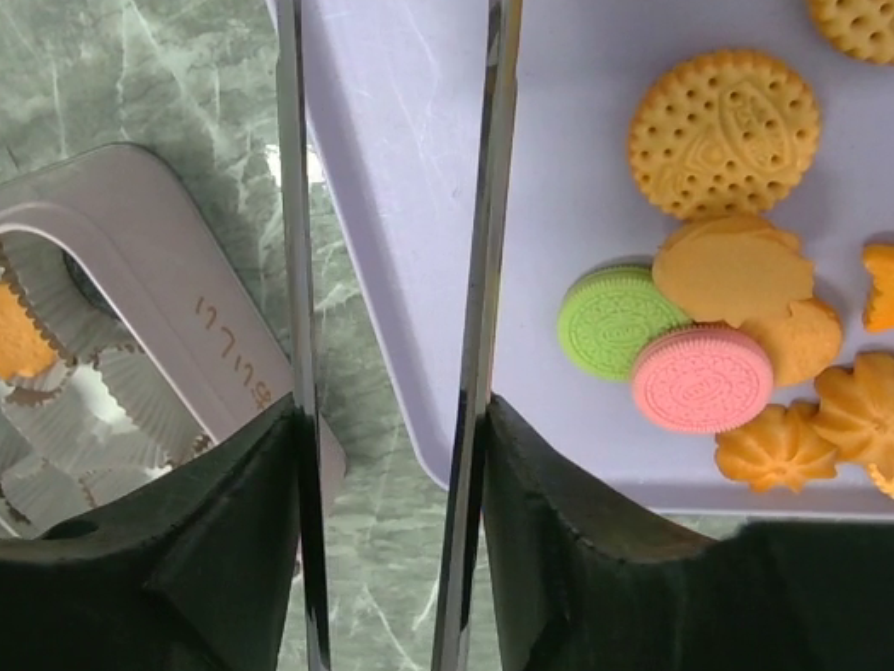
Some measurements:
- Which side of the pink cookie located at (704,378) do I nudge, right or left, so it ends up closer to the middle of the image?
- Right.
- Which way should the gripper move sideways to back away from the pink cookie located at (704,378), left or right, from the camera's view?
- Left.
